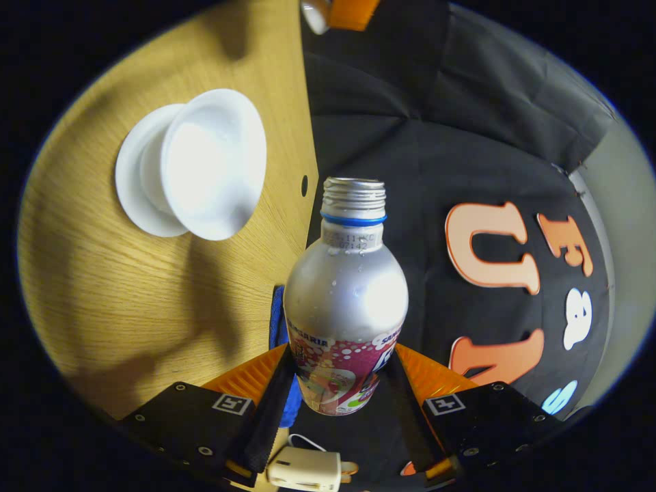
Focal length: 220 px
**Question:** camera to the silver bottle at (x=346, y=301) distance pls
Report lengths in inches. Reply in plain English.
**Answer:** The silver bottle at (x=346, y=301) sits 3.1 in from the camera.

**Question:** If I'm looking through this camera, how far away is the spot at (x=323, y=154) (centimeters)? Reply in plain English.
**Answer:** The depth of the spot at (x=323, y=154) is 69.0 cm.

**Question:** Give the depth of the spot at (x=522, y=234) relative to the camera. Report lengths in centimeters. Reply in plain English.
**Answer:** The z-distance from the camera to the spot at (x=522, y=234) is 45.6 cm.

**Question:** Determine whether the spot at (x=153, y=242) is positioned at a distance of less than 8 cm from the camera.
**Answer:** no

